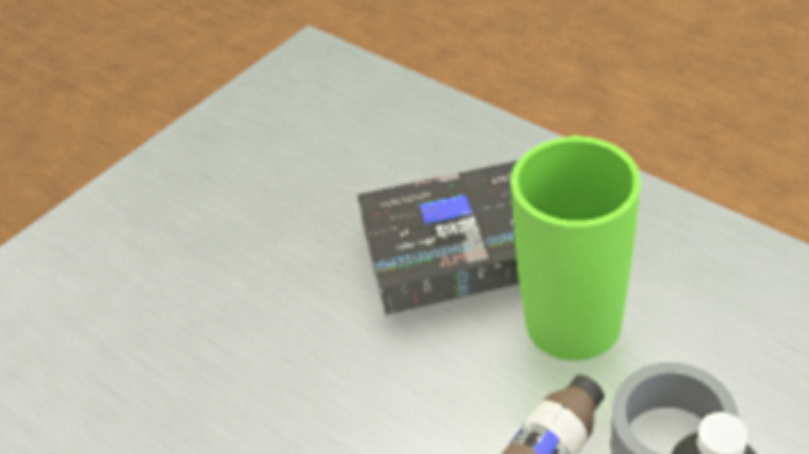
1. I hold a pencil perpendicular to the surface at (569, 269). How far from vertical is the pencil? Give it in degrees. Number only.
88
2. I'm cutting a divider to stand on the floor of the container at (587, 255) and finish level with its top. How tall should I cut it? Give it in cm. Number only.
16.7
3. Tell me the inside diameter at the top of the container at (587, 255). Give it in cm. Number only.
9.1
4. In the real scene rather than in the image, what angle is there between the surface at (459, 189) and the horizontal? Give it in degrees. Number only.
0
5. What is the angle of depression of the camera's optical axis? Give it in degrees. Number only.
46
